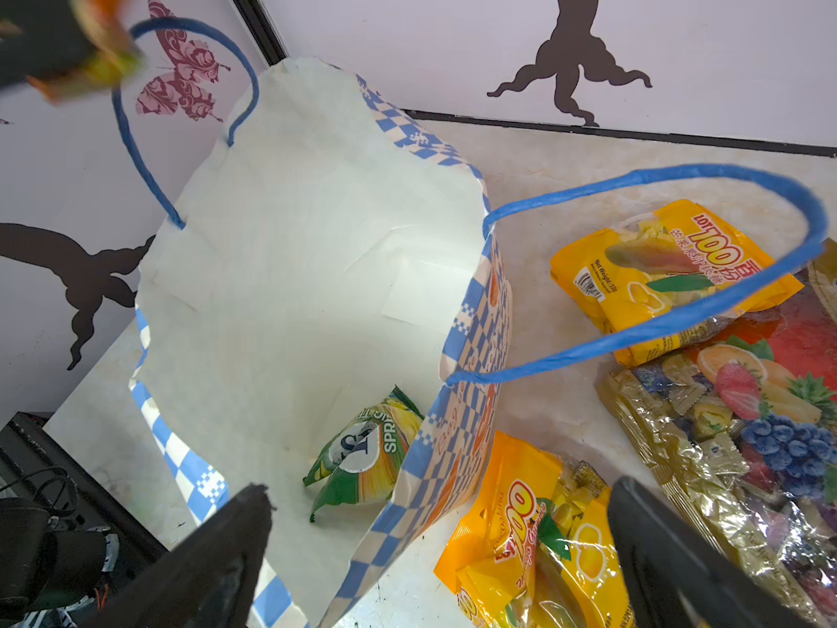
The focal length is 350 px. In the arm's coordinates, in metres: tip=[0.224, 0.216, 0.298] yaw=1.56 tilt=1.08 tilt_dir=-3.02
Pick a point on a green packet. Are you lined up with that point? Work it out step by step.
Green packet: pixel (360, 461)
Spot straight below the gripper: (504, 536)
Error right in the picture ≈ -0.104 m
Error up in the picture ≈ 0.047 m
Picture right, in the arm's axes = (cos(yaw), sin(yaw)) = (cos(1.56), sin(1.56)) = (0.011, 1.000)
Picture up, in the arm's axes = (-sin(yaw), cos(yaw)) = (-1.000, 0.011)
Move = error right × picture right + error up × picture up = -0.104 × (0.011, 1.000) + 0.047 × (-1.000, 0.011) = (-0.048, -0.103) m
Target = tip + move = (0.224, 0.216) + (-0.048, -0.103) = (0.176, 0.113) m
Length of the move = √((-0.048)² + (-0.103)²) = 0.114 m
Lined up (within 0.02 m)? 0.114 ≥ 0.02, so no
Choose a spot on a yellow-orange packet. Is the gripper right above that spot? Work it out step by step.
Yellow-orange packet: pixel (527, 565)
Spot straight below the gripper: (504, 536)
Error right in the picture ≈ 0.016 m
Error up in the picture ≈ -0.018 m
Picture right, in the arm's axes = (cos(yaw), sin(yaw)) = (cos(1.56), sin(1.56)) = (0.011, 1.000)
Picture up, in the arm's axes = (-sin(yaw), cos(yaw)) = (-1.000, 0.011)
Move = error right × picture right + error up × picture up = 0.016 × (0.011, 1.000) + (-0.018) × (-1.000, 0.011) = (0.018, 0.016) m
Target = tip + move = (0.224, 0.216) + (0.018, 0.016) = (0.242, 0.232) m
Length of the move = √(0.018² + 0.016²) = 0.024 m
Lined up (within 0.02 m)? 0.024 ≥ 0.02, so no
